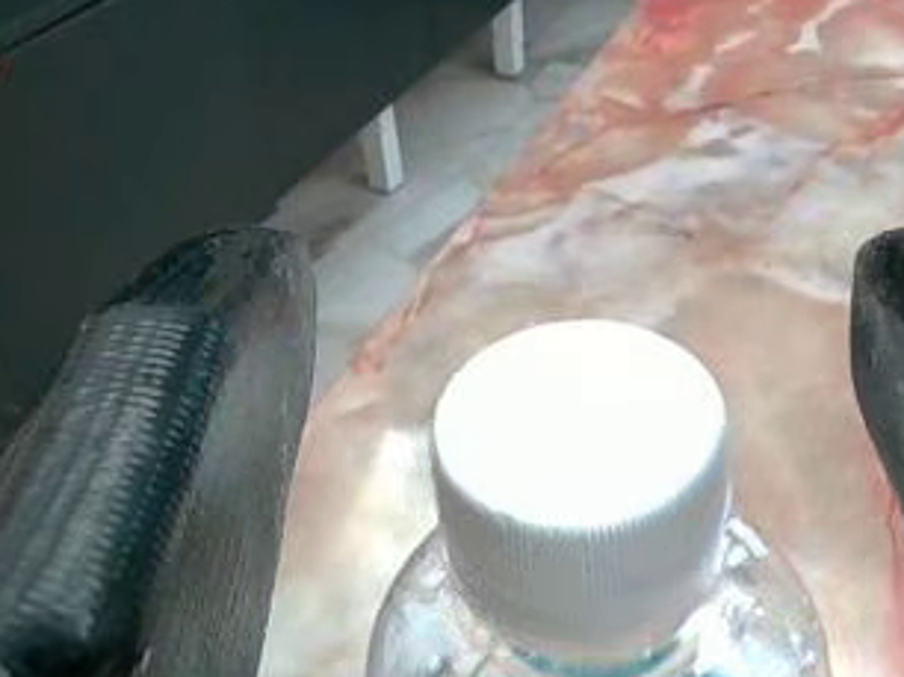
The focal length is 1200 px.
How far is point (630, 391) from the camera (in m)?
0.112
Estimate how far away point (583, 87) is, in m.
0.476
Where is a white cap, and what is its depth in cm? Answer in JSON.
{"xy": [583, 447], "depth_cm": 10.7}
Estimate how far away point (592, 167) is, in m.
0.423
